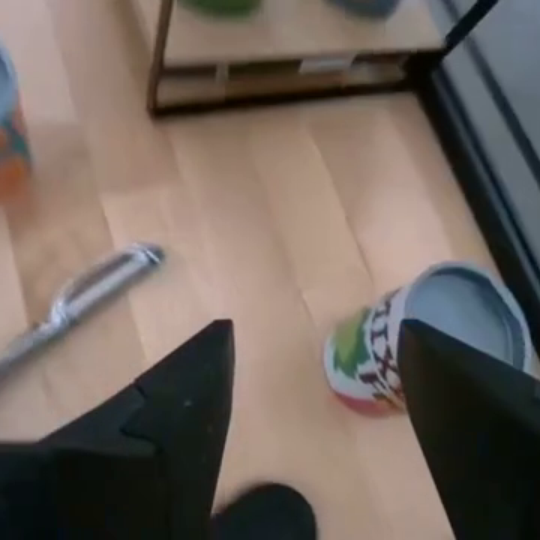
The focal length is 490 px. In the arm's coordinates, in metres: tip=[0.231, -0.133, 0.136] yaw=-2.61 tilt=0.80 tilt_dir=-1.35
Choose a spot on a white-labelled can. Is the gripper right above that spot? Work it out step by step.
White-labelled can: pixel (384, 333)
Spot straight below the gripper: (195, 420)
Error right in the picture ≈ 0.070 m
Error up in the picture ≈ 0.033 m
Picture right, in the arm's axes = (cos(yaw), sin(yaw)) = (cos(-2.61), sin(-2.61)) = (-0.862, -0.507)
Picture up, in the arm's axes = (-sin(yaw), cos(yaw)) = (0.507, -0.862)
Move = error right × picture right + error up × picture up = 0.070 × (-0.862, -0.507) + 0.033 × (0.507, -0.862) = (-0.044, -0.064) m
Target = tip + move = (0.231, -0.133) + (-0.044, -0.064) = (0.187, -0.197) m
Length of the move = √((-0.044)² + (-0.064)²) = 0.078 m
Lined up (within 0.02 m)? 0.078 ≥ 0.02, so no
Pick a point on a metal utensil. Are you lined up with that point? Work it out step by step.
Metal utensil: pixel (39, 338)
Spot straight below the gripper: (195, 420)
Error right in the picture ≈ -0.075 m
Error up in the picture ≈ 0.032 m
Picture right, in the arm's axes = (cos(yaw), sin(yaw)) = (cos(-2.61), sin(-2.61)) = (-0.862, -0.507)
Picture up, in the arm's axes = (-sin(yaw), cos(yaw)) = (0.507, -0.862)
Move = error right × picture right + error up × picture up = -0.075 × (-0.862, -0.507) + 0.032 × (0.507, -0.862) = (0.081, 0.010) m
Target = tip + move = (0.231, -0.133) + (0.081, 0.010) = (0.312, -0.123) m
Length of the move = √(0.081² + 0.010²) = 0.082 m
Lined up (within 0.02 m)? 0.082 ≥ 0.02, so no
